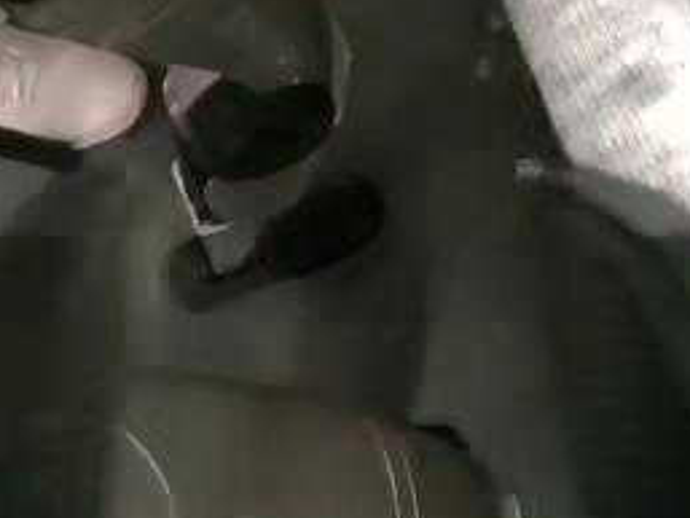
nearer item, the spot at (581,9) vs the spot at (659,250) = the spot at (659,250)
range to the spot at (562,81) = 4.4 inches
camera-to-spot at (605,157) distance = 4.2 inches
